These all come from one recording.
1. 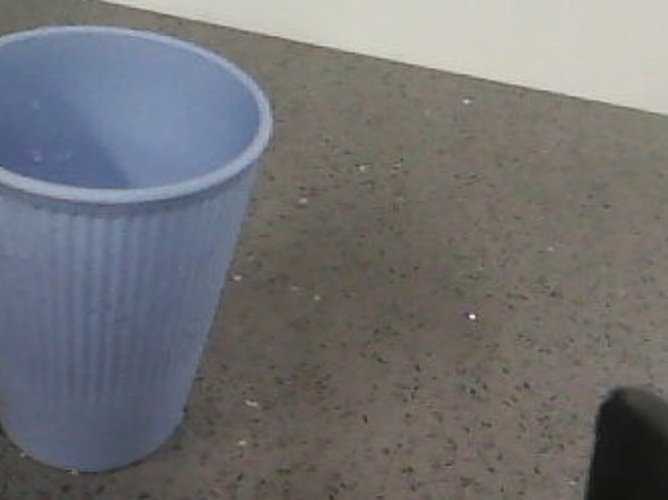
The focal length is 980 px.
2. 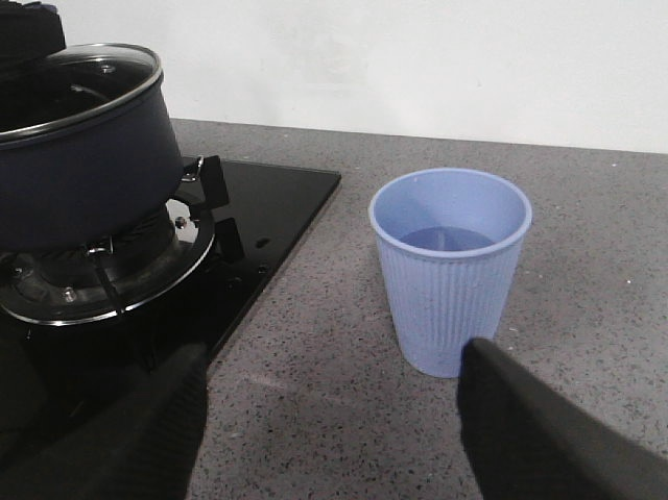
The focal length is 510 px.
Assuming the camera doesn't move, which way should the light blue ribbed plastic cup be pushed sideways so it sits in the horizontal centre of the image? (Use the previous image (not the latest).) right
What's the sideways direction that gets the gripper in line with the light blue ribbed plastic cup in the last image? right
